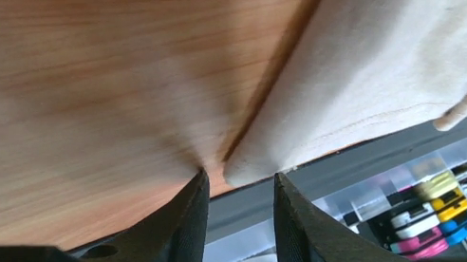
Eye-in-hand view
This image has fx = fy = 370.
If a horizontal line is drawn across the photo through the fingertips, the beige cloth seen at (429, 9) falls above it.
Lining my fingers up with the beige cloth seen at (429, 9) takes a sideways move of 45 millimetres to the right.
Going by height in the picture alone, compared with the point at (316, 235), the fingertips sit higher.
